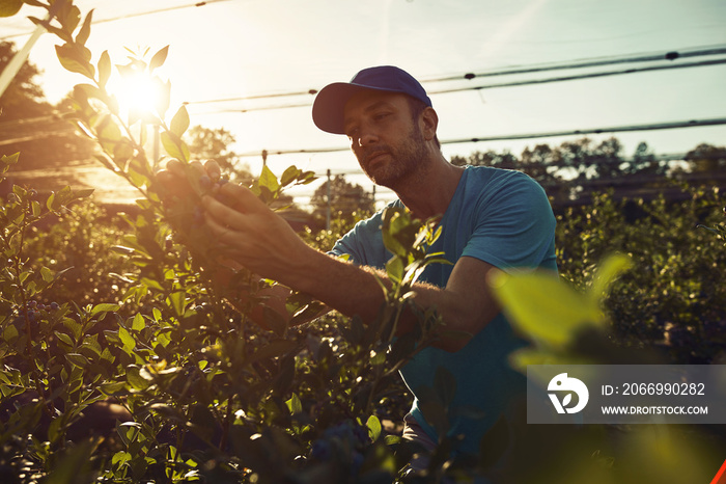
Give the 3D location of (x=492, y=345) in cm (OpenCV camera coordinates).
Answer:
(54, 43, 194)

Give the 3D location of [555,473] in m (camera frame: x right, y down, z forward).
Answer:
(0.17, 0.20, 0.40)

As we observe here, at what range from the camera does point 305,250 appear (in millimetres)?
937

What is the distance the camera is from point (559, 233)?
261 inches

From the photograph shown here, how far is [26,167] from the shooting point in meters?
25.5

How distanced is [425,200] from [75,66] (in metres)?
1.73

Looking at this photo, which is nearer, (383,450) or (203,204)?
(383,450)

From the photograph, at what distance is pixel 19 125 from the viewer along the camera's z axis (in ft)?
63.4

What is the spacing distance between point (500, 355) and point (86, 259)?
268 inches

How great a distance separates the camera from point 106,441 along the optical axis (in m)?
2.38

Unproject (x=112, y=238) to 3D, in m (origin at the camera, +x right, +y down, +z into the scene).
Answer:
(-4.47, -0.06, 8.22)

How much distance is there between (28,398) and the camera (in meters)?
2.45

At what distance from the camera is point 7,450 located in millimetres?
635

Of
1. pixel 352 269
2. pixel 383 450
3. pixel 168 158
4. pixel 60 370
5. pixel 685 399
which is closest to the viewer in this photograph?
pixel 685 399

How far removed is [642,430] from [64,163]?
3075cm

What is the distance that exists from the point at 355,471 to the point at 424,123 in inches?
83.7

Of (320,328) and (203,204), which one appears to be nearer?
(203,204)

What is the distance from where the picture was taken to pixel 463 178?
2.23m

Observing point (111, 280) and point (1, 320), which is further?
point (111, 280)

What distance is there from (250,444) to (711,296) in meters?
6.80

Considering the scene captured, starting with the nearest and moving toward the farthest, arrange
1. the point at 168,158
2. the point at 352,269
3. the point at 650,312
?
the point at 168,158
the point at 352,269
the point at 650,312

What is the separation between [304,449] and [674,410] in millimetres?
650

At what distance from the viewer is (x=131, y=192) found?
66.8 feet
